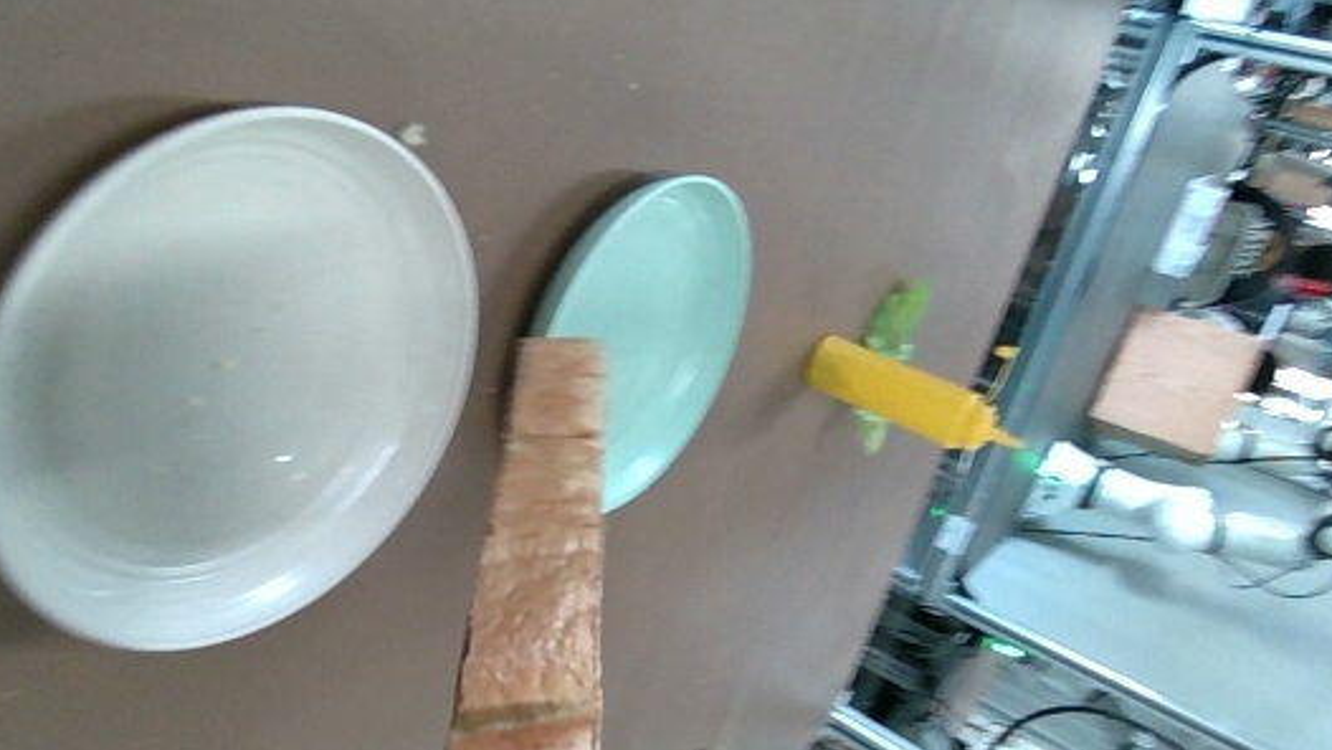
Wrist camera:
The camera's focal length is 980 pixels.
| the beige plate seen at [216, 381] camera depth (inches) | 13.4 |
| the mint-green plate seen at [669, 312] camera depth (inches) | 22.8 |
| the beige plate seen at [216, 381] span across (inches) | 7.6 |
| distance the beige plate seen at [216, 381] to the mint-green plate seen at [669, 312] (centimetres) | 30.4 |
